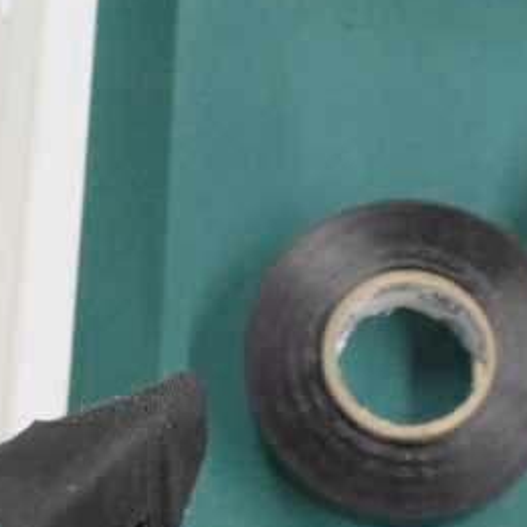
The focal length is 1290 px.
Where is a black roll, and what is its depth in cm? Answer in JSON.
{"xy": [386, 257], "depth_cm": 27.9}
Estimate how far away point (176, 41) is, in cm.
31.0
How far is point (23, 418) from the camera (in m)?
0.236
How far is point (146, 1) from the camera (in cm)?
31.2
